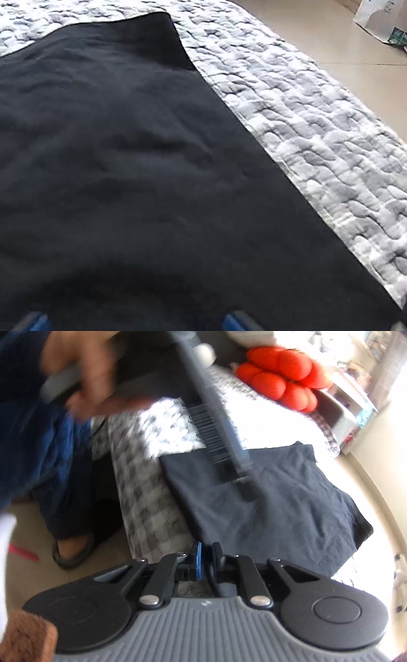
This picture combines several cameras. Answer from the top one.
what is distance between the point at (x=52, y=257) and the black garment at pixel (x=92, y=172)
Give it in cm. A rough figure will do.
about 6 cm
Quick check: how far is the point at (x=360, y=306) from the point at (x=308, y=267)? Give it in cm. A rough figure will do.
about 4 cm
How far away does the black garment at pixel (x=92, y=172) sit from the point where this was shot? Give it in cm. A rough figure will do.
about 25 cm
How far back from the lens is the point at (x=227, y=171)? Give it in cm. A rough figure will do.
about 29 cm
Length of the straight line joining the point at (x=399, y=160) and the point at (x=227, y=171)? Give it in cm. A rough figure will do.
about 16 cm
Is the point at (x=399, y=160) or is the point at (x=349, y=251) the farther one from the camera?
the point at (x=399, y=160)
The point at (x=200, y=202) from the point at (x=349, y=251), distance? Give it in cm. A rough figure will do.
about 9 cm
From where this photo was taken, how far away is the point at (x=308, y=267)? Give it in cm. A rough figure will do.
about 25 cm
